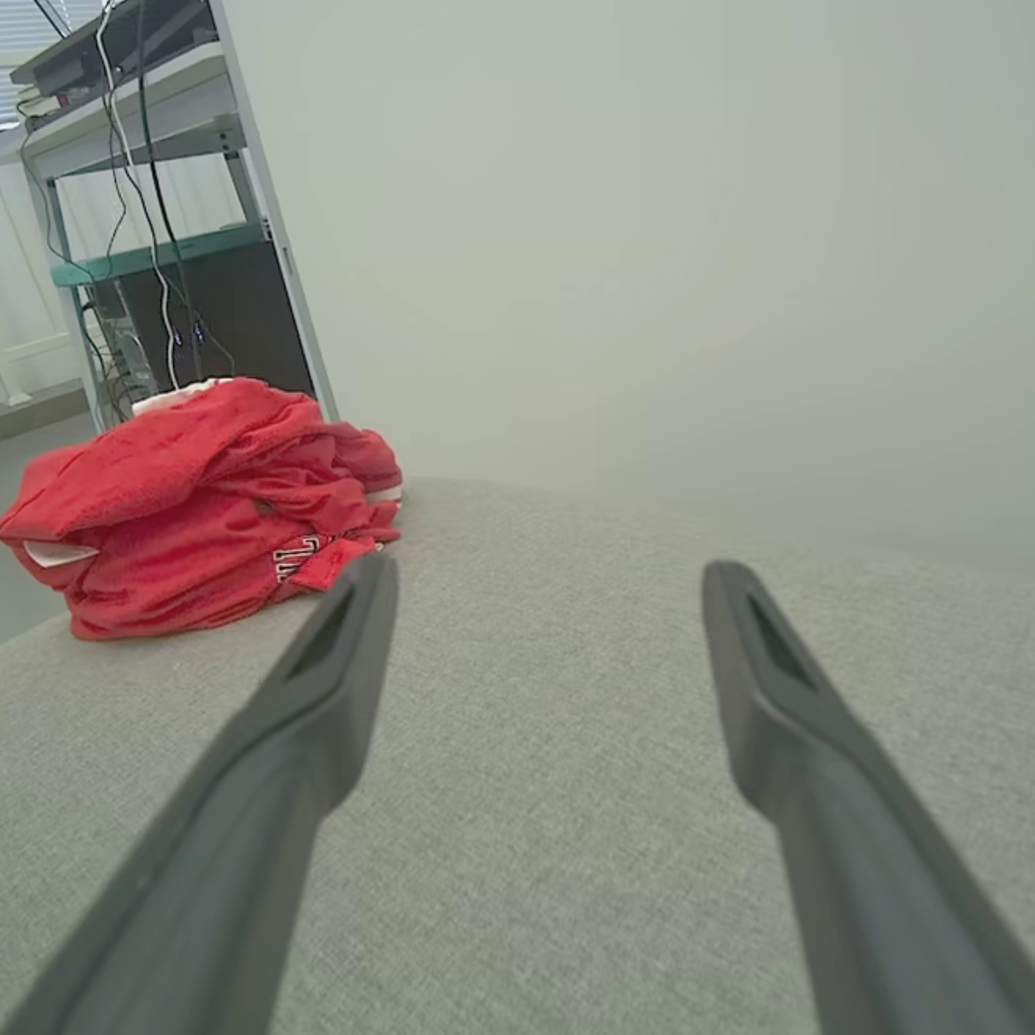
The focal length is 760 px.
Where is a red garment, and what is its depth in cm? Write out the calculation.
Location: (209, 497)
Edge pixels: (37, 578), (384, 443)
Size in pixels = √((384 - 37)² + (578 - 443)²) = 372 px
True size ≈ 20.2 cm
Distance from the camera = focal length × true size / size in pixels = 760 × 20.2 / 372 = 41.3 cm
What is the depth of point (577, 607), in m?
0.361
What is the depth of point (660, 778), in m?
0.252
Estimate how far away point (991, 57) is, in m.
0.496
